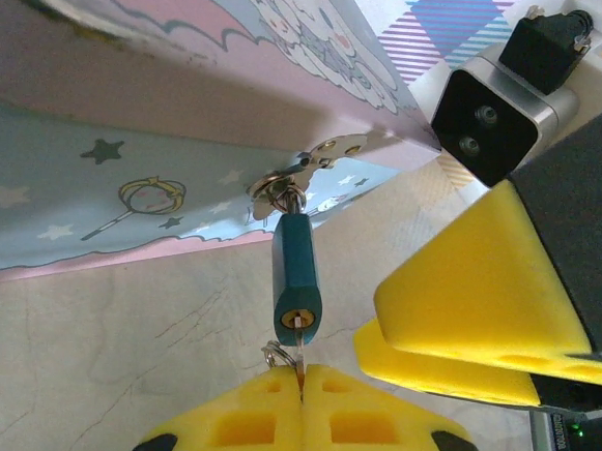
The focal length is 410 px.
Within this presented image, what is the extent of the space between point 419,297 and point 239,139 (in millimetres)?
50

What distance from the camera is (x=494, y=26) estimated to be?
0.563 metres

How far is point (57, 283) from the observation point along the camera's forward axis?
100 mm

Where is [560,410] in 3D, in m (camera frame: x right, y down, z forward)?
(0.087, 0.062, 0.135)

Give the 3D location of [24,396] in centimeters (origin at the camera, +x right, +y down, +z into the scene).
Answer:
(-5.8, 3.6, 8.3)

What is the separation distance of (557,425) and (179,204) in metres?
0.393

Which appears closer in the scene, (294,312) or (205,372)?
(294,312)

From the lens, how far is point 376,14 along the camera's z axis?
62.1 cm

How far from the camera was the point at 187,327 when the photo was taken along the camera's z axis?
0.402 feet

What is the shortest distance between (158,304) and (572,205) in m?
0.106

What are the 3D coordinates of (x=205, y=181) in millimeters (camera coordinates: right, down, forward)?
(-21, -10, 89)

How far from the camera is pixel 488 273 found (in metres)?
0.078

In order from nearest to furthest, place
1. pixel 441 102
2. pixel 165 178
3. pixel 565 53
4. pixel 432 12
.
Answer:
1. pixel 165 178
2. pixel 565 53
3. pixel 441 102
4. pixel 432 12

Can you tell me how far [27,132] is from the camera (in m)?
0.051

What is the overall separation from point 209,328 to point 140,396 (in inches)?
1.25

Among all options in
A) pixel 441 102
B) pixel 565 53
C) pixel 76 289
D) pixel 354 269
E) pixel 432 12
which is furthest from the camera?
pixel 432 12

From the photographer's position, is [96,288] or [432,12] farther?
[432,12]

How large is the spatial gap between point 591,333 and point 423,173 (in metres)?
0.415

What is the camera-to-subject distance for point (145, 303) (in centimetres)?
11.6

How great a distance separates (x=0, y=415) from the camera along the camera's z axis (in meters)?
0.079

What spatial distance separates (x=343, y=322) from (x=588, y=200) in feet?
0.415

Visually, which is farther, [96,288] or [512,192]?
[96,288]

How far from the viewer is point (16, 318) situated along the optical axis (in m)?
0.090
